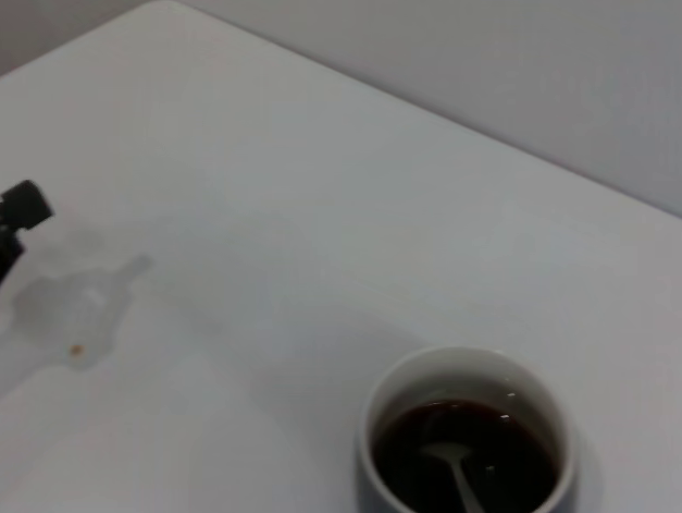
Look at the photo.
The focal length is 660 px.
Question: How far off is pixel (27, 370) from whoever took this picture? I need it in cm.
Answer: Roughly 38.7 centimetres

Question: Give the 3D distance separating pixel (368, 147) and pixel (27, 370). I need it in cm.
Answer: Roughly 27.0 centimetres

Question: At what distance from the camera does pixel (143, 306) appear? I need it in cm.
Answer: Roughly 41.0 centimetres

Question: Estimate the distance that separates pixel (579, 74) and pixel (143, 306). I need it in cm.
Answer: Roughly 29.5 centimetres

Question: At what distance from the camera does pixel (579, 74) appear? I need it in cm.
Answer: Roughly 38.4 centimetres

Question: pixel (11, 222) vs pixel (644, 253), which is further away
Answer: Pixel (644, 253)

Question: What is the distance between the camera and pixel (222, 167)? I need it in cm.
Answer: Roughly 49.2 centimetres

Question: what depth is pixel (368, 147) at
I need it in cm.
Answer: Roughly 49.1 centimetres

